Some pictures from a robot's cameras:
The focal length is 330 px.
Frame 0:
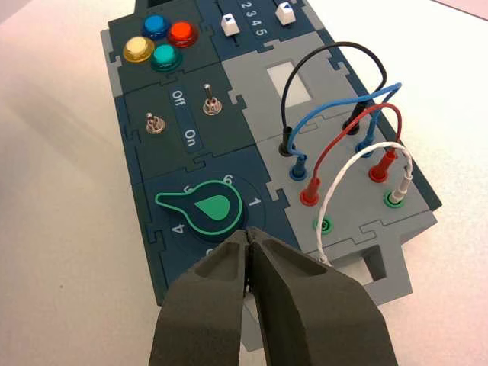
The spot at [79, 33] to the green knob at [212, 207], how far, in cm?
41.2
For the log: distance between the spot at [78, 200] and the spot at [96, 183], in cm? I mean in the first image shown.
2.8
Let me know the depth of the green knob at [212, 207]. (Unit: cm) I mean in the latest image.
22.6
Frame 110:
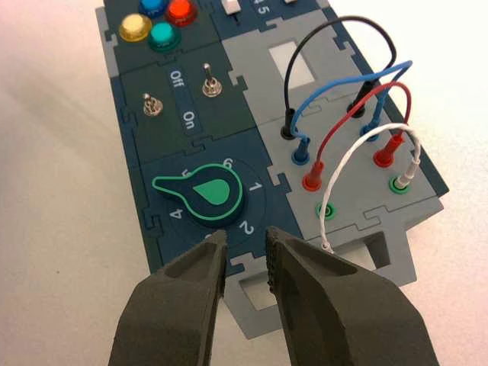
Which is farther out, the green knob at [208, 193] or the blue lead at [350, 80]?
green knob
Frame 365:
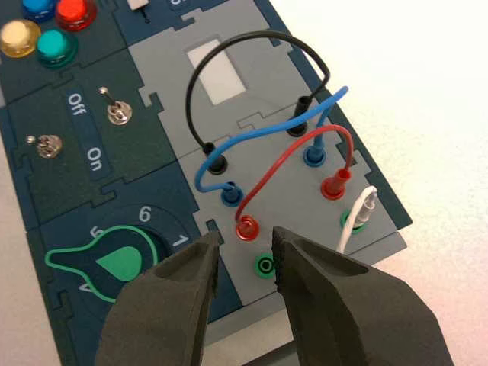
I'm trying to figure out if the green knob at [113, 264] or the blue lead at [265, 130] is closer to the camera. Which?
blue lead
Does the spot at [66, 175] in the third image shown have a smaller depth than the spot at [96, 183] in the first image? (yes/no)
Yes.
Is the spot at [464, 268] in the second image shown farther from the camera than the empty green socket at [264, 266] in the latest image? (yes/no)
Yes.
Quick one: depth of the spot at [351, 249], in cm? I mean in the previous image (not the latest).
24.6
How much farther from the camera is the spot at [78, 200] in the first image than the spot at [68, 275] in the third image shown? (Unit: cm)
16.8
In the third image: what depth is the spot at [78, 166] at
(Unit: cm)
20.9
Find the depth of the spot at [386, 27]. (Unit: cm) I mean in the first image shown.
42.1
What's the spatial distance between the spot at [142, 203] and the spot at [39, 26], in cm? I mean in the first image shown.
42.6
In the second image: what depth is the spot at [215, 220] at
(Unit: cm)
21.2
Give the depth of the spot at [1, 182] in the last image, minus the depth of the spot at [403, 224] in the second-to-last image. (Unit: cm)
7.9
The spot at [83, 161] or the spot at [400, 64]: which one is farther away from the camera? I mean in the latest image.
spot at [400, 64]
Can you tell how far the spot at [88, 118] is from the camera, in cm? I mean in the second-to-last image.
38.0
